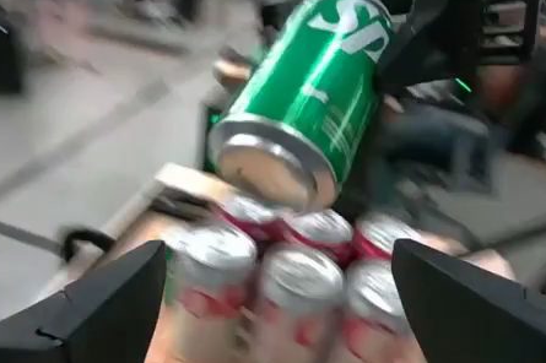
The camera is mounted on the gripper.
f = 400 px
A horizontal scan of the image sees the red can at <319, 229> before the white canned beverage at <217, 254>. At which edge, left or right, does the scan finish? left
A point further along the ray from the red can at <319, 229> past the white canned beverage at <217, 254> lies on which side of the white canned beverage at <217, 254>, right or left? left
